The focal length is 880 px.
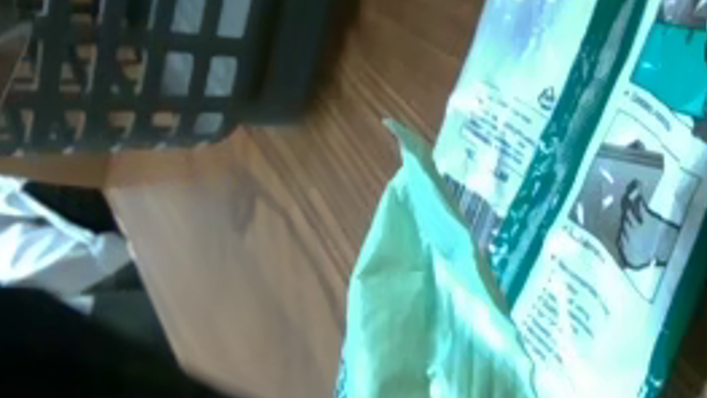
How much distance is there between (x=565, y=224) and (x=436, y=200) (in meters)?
0.201

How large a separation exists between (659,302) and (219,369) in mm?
401

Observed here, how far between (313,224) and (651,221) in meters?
0.249

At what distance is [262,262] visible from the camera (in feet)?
1.718

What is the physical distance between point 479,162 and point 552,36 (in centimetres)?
5.2

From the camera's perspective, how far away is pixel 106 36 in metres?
0.399

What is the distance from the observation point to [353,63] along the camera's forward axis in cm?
42.7

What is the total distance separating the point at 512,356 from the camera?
2.95 inches

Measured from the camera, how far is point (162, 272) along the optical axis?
27.61 inches

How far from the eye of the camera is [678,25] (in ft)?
0.781

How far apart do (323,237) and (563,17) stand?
20.7cm

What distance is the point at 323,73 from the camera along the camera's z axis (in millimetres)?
456

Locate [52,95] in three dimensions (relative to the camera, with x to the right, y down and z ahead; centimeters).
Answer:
(-13.2, -4.5, 40.2)

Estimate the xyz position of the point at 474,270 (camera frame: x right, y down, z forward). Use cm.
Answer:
(1.1, 0.7, 8.0)

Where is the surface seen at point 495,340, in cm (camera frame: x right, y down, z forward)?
(1.3, 1.3, 7.6)

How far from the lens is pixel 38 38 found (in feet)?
1.264

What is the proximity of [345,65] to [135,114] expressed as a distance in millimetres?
102

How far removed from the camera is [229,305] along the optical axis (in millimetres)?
568
